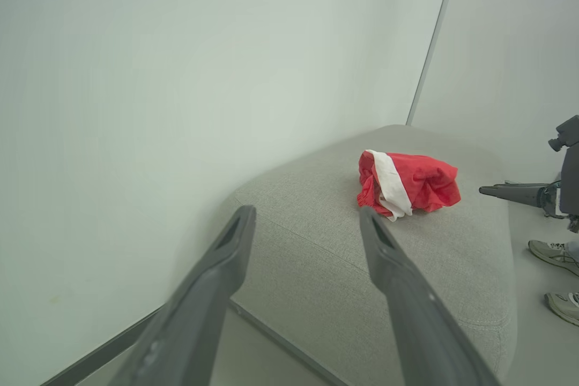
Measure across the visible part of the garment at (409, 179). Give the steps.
Real size ≈ 10.2 cm
Endpoints: (405, 215), (412, 155)
Size in the image = √((412 − 405)² + (215 − 155)²) = 60 px
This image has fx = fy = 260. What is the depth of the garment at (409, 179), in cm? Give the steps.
Depth = focal length × real size ÷ size in the image = 260 × 10.2 ÷ 60 = 44.2 cm
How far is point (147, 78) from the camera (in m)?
0.373
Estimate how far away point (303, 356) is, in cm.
50.4
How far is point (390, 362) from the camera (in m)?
0.383
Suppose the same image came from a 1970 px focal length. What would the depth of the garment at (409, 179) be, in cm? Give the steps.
Depth = focal length × real size ÷ size in the image = 1970 × 10.2 ÷ 60 = 334.9 cm
